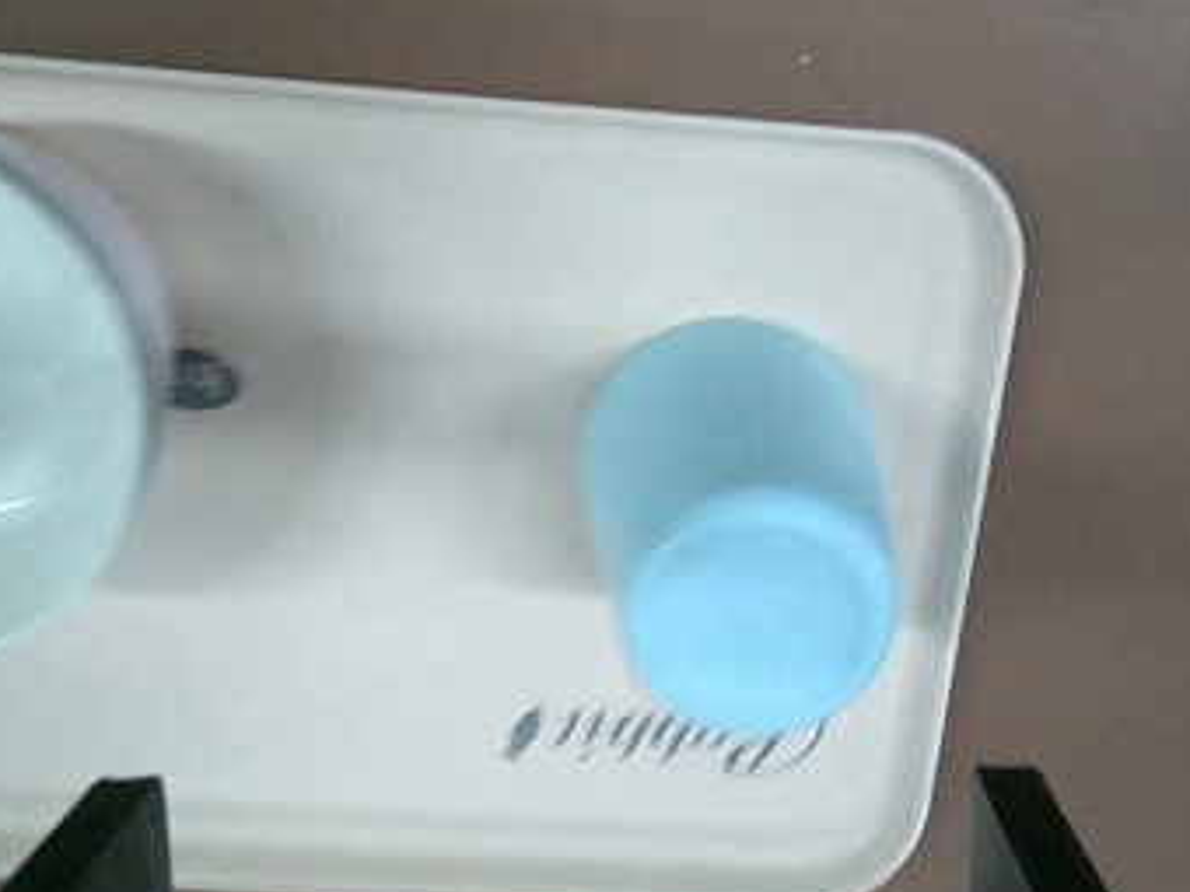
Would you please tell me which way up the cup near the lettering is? It is upside down, with its base facing up.
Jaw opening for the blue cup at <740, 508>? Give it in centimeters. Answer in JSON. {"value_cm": 6.0}
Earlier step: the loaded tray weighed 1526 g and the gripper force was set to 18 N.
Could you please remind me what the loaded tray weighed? 1526 g
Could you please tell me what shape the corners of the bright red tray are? The tray is actually off-white rather than bright red, and its visible corners are rounded.
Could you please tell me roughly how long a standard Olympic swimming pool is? A standard Olympic swimming pool is 50 metres long.
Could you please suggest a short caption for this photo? Blue cup on a pale tray
